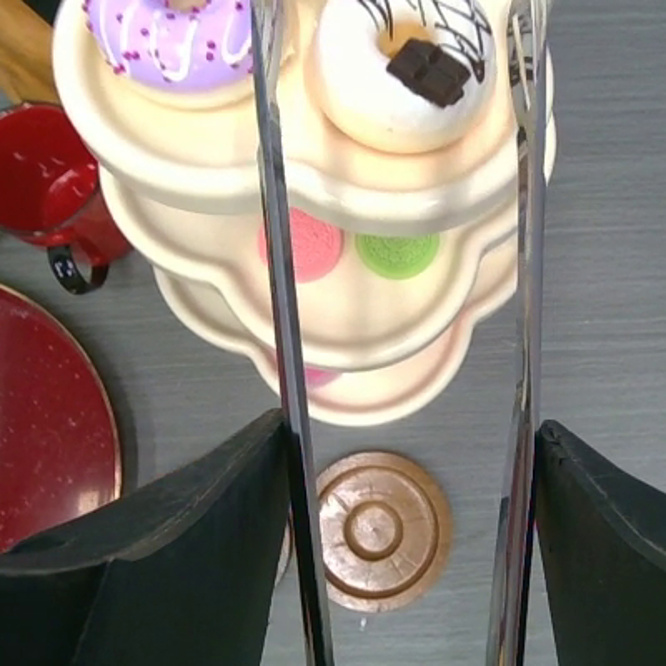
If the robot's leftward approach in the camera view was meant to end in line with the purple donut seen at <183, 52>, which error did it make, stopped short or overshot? stopped short
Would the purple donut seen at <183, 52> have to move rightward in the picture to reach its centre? yes
